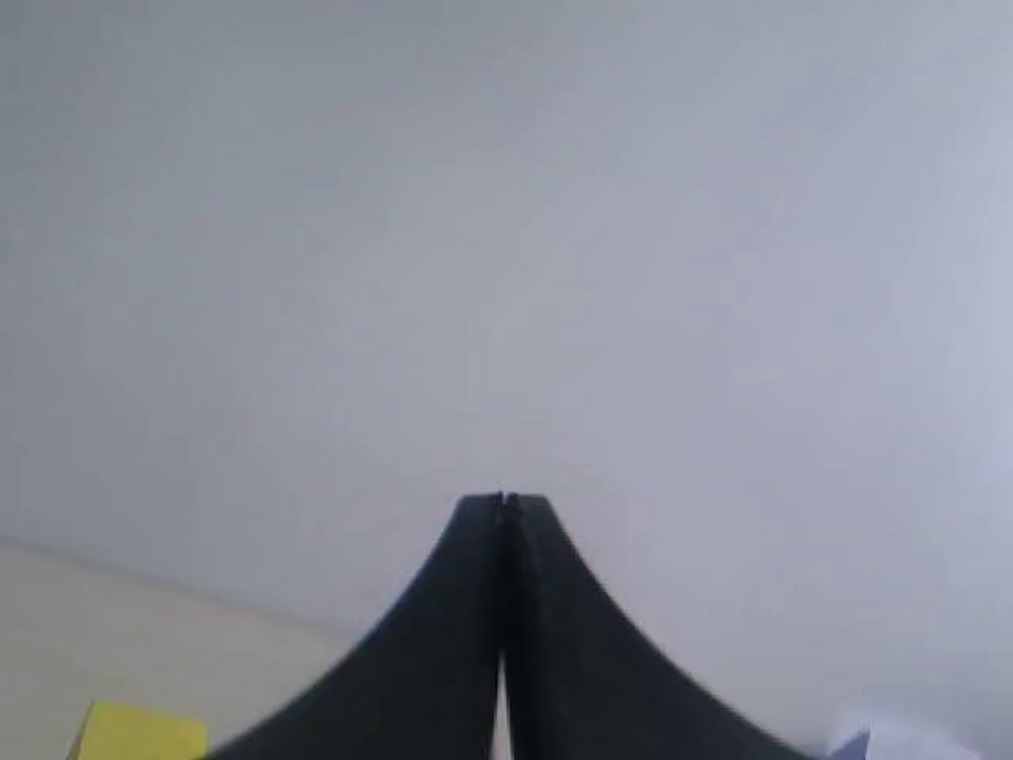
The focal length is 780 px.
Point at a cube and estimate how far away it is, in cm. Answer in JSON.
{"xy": [140, 735], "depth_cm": 39.7}
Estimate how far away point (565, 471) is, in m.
0.73
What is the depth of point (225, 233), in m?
0.62
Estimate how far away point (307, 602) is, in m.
0.70
